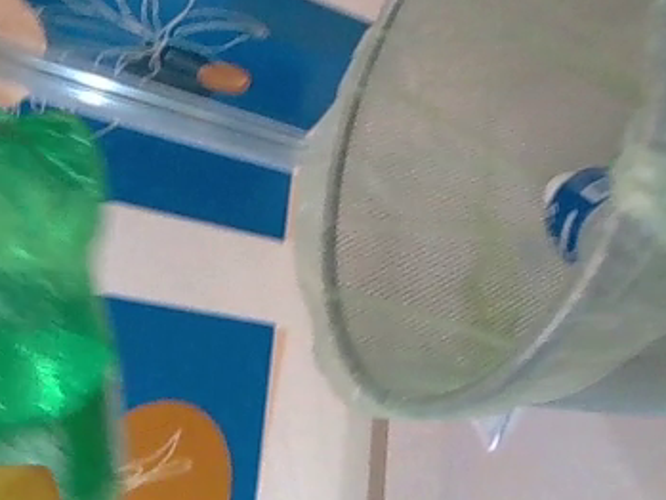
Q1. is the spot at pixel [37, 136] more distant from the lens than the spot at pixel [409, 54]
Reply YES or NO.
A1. NO

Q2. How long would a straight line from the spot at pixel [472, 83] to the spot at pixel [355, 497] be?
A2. around 24.4 inches

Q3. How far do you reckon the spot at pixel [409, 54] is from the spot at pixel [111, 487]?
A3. around 12.4 inches

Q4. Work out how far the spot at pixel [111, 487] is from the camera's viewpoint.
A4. around 8.0 inches

